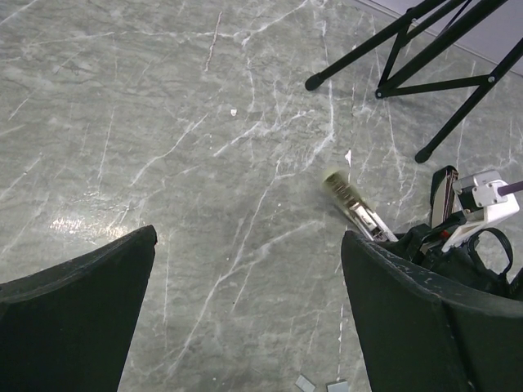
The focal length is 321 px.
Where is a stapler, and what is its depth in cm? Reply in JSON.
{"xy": [357, 210], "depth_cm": 41.9}
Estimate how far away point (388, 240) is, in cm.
41.3
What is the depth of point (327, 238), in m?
0.420
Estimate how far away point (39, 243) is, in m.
0.313
